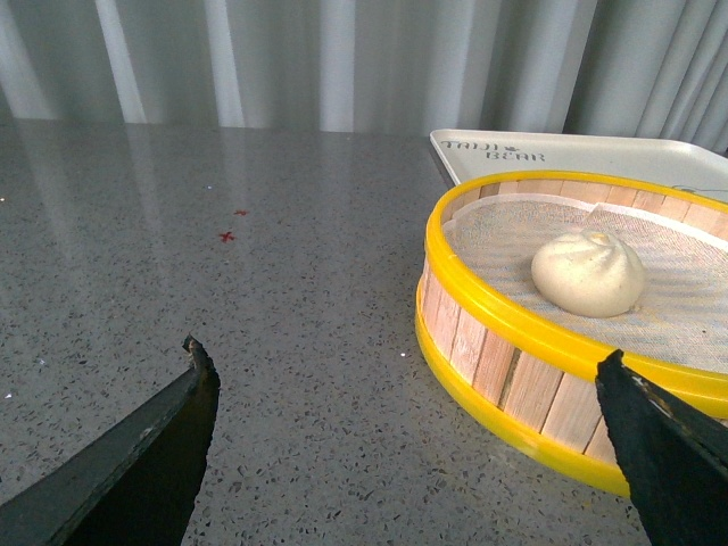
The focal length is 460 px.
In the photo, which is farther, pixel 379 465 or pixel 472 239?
pixel 472 239

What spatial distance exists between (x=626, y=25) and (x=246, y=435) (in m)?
0.697

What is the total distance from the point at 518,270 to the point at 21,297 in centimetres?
31.9

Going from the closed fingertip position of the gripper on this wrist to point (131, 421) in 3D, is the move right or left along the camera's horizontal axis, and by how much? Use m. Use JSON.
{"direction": "left", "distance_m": 0.048}

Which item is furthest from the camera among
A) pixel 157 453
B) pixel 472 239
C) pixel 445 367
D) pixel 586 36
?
pixel 586 36

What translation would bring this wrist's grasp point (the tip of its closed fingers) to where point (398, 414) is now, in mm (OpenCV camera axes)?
(8, 45, 121)

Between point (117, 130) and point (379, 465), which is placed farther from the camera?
point (117, 130)

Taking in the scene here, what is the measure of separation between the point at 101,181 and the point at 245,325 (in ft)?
0.992

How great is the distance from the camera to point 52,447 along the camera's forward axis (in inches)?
7.75

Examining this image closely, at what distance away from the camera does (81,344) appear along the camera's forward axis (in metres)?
0.253

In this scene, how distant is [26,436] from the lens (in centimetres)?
20.1

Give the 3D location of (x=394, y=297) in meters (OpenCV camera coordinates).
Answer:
(0.020, 0.012, 0.307)

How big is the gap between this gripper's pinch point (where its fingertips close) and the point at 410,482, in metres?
0.111

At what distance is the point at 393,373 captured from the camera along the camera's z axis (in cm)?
24.6

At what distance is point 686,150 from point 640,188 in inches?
17.74

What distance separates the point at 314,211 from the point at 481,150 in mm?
312

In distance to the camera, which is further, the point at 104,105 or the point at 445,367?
the point at 104,105

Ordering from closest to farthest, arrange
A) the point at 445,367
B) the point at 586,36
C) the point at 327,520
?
the point at 327,520
the point at 445,367
the point at 586,36

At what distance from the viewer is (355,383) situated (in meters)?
0.238

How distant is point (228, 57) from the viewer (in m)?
0.605

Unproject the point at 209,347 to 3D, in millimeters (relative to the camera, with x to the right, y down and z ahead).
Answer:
(-87, 38, 257)

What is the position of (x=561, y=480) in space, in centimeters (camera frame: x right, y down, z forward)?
(8.6, 8.7, 19.6)

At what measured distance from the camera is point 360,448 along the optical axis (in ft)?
0.669

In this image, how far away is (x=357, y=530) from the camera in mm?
173

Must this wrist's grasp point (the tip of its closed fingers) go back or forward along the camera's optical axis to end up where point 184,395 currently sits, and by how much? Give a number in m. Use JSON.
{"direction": "back", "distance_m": 0.019}

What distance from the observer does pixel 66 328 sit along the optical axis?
26.4 cm

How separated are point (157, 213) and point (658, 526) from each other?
0.413 meters
